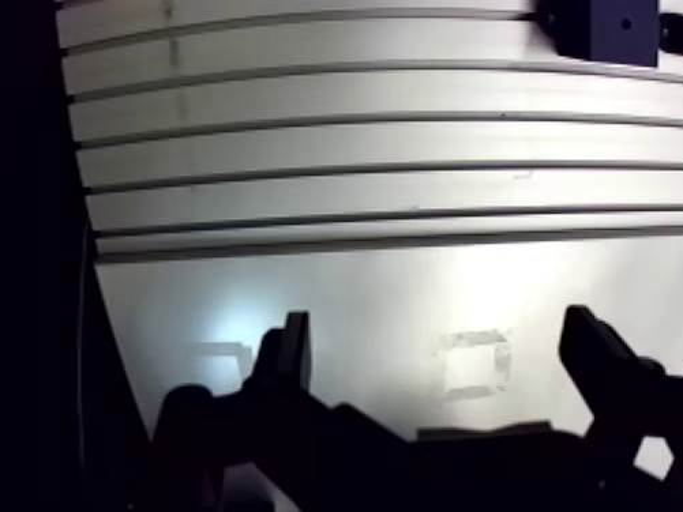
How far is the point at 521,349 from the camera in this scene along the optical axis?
23.03 inches

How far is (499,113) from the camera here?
0.484 meters

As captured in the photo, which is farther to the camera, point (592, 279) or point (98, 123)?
point (592, 279)

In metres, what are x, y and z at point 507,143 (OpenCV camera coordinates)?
(0.164, -0.112, 0.492)

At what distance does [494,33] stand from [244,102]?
0.804 ft

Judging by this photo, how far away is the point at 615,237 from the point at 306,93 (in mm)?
366

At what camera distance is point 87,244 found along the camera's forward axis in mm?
537

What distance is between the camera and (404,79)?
46.7cm

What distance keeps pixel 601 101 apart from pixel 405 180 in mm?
223

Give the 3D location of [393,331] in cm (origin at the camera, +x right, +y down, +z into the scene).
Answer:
(5.7, 8.3, 56.8)

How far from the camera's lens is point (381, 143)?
49.3 cm

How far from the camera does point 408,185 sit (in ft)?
1.674

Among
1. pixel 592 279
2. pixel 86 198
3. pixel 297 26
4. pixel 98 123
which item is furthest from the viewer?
pixel 592 279

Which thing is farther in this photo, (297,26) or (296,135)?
(296,135)

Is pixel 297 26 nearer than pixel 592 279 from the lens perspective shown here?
Yes

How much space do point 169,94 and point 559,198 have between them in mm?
408

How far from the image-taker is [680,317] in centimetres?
57.3

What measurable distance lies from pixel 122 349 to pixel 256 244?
213mm

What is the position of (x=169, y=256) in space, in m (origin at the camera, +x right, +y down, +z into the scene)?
(-0.180, 0.001, 0.531)

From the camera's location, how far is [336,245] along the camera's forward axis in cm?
52.9

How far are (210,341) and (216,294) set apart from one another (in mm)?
60

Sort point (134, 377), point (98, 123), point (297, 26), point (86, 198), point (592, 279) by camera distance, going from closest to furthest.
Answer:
point (297, 26), point (98, 123), point (86, 198), point (592, 279), point (134, 377)

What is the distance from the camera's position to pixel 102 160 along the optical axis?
0.494m
